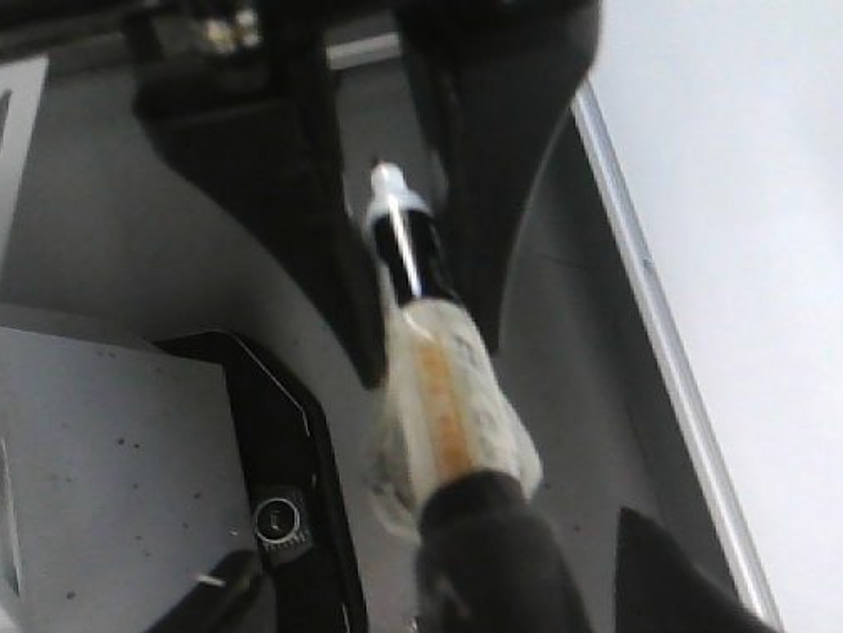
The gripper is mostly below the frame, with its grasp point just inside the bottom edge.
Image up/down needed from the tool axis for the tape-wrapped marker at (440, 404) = up
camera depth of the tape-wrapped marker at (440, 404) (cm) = 12.7
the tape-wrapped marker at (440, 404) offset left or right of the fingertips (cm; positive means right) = -0.2
